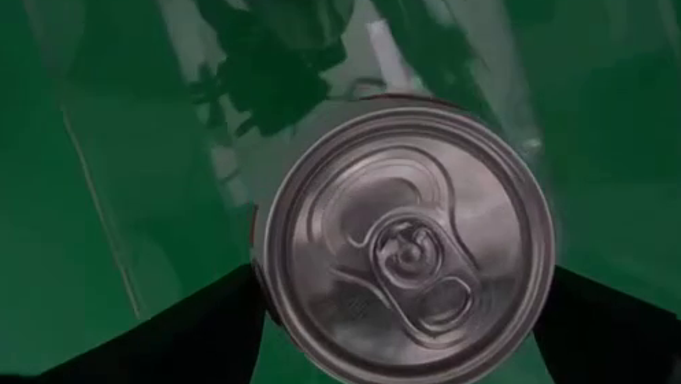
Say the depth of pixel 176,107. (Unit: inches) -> 8.2
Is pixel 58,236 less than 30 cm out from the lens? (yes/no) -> yes
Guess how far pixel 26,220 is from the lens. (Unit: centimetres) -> 21.7
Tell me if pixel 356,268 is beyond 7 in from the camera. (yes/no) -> no
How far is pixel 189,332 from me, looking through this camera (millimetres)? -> 70
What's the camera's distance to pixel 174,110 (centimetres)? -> 20.8
